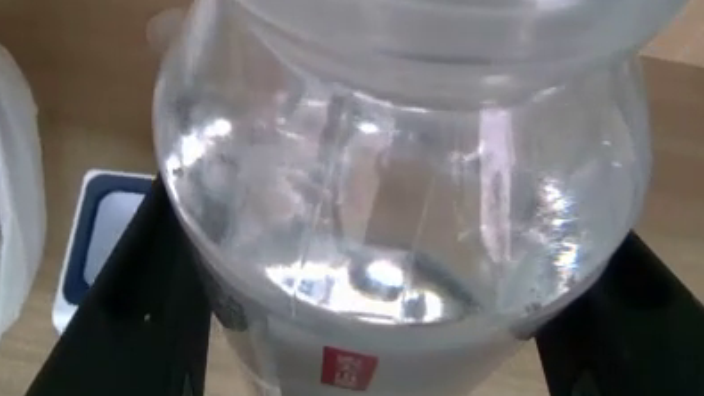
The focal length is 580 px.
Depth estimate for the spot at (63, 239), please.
16.7 in

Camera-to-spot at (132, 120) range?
18.6 in

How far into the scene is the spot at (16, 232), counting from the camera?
14.5 in

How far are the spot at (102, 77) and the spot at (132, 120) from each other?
2.1 in

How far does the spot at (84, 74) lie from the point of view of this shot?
19.0 in

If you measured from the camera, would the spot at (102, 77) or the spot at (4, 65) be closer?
the spot at (4, 65)

